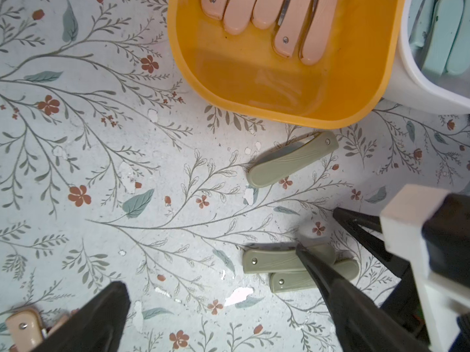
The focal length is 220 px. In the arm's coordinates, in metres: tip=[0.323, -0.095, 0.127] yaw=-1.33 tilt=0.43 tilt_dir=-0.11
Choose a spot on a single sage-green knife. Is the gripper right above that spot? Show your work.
Single sage-green knife: at (293, 159)
Going straight down, the gripper lands at: (215, 214)
Gap right in the picture ≈ 0.077 m
Gap up in the picture ≈ 0.051 m
Picture right, in the arm's axes = (cos(yaw), sin(yaw)) = (cos(-1.33), sin(-1.33)) = (0.238, -0.971)
Picture up, in the arm's axes = (-sin(yaw), cos(yaw)) = (0.971, 0.238)
Move = gap right × picture right + gap up × picture up = 0.077 × (0.238, -0.971) + 0.051 × (0.971, 0.238) = (0.068, -0.063) m
Goal = tip + move = (0.323, -0.095) + (0.068, -0.063) = (0.391, -0.158) m
Length of the move = √(0.068² + (-0.063)²) = 0.093 m
Lined up (within 0.02 m)? 0.093 ≥ 0.02, so no
